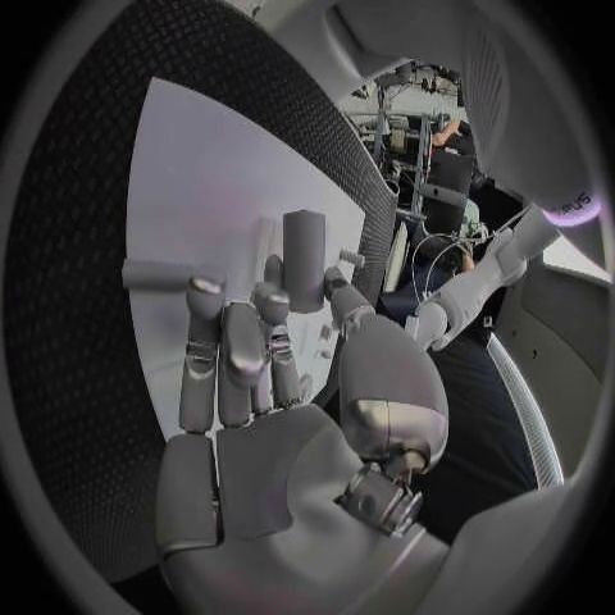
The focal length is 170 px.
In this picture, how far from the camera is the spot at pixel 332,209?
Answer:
It's 24.0 centimeters away.
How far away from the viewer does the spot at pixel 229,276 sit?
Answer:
14.3 centimeters, roughly.
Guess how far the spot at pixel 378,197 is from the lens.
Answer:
Roughly 40.1 centimeters from the viewpoint.
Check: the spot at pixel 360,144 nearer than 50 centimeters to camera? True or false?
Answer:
true
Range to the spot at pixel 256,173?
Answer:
13.2 centimeters.
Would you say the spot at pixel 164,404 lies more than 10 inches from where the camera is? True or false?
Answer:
false
